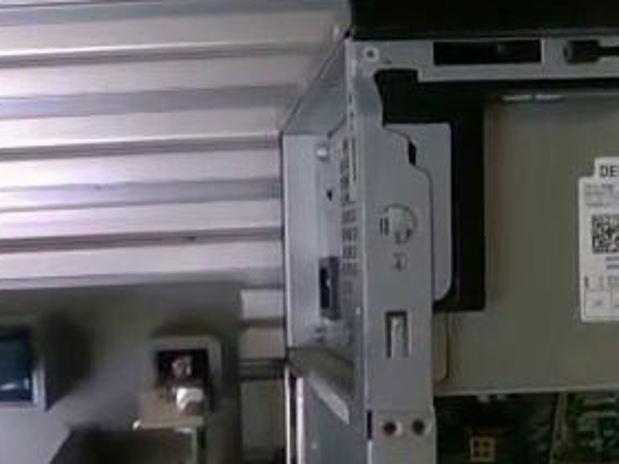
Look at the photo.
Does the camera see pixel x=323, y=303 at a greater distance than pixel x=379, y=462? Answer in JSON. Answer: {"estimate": true}
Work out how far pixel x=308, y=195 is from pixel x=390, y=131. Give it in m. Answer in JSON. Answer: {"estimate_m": 0.16}
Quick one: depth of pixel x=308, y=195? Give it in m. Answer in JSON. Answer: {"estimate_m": 0.37}
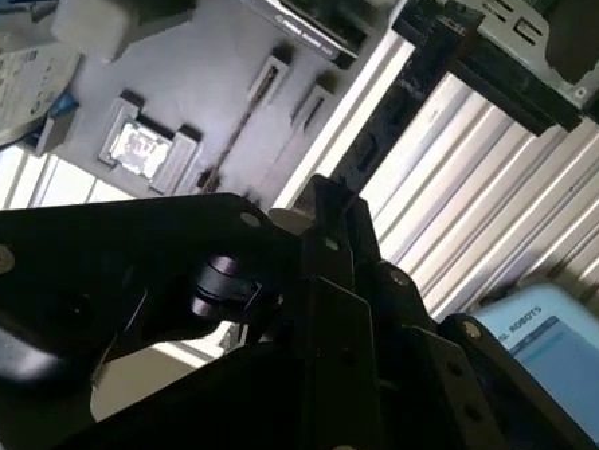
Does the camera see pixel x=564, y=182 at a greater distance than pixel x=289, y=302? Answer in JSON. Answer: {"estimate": true}
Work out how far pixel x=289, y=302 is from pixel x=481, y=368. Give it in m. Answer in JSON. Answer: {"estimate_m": 0.04}
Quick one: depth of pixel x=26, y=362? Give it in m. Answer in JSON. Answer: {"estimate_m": 0.07}
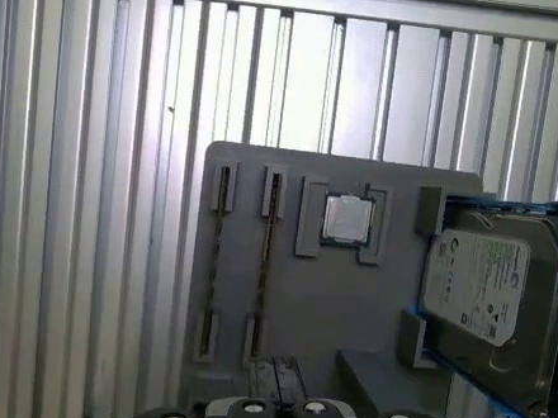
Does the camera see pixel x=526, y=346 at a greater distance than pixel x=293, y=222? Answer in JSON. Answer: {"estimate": false}
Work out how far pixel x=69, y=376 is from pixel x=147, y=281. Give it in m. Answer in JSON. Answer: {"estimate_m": 0.10}
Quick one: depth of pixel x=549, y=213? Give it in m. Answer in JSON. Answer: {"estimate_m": 0.26}
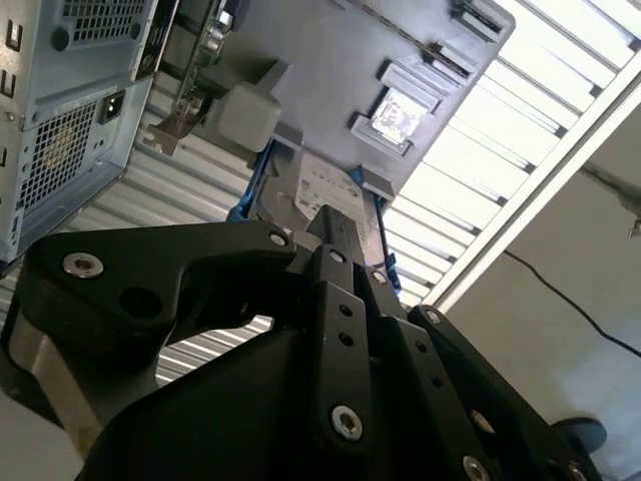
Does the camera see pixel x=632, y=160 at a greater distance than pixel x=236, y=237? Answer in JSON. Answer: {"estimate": true}
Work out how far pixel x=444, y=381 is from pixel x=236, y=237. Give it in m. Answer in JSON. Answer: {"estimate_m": 0.06}
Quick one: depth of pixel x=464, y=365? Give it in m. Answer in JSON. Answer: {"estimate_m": 0.10}
